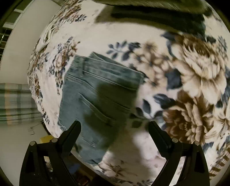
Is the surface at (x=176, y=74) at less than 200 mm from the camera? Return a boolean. true
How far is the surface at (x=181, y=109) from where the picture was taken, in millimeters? 94 mm
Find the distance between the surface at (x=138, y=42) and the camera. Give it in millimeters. 118 mm
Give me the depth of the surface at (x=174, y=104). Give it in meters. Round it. 0.10 m
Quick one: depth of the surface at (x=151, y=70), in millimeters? 113 mm
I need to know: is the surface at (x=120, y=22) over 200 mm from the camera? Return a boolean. false
